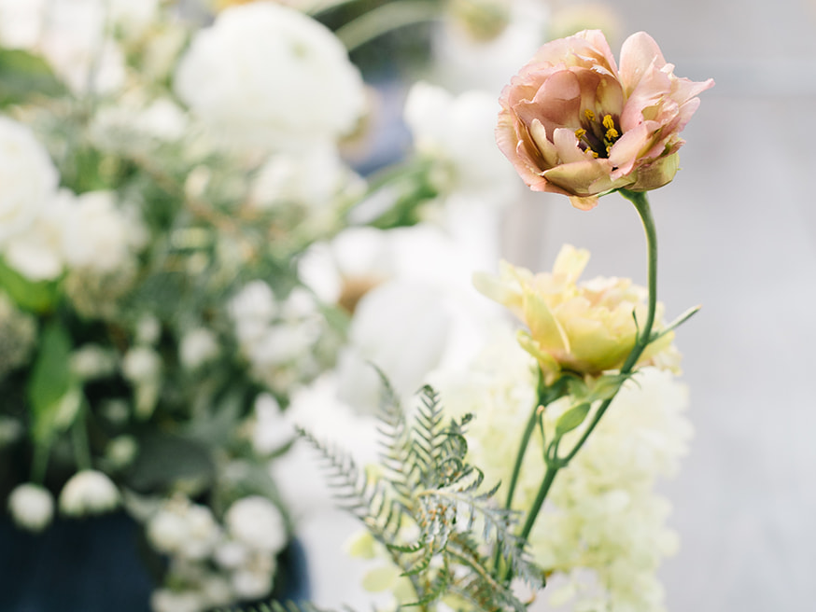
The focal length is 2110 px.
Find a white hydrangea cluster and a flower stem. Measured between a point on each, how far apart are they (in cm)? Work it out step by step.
White hydrangea cluster: pixel (589, 494), depth ≈ 71.1 cm
Flower stem: pixel (628, 366), depth ≈ 64.0 cm
Offset across the image ≈ 4.2 cm
Depth offset = 71.1 − 64.0 = 7.1 cm
Total distance = √(offset across the image² + depth offset²) = √(4.2² + 7.1²) = 8.2 cm
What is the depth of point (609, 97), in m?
0.61
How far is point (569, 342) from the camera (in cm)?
64.6
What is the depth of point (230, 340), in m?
0.97
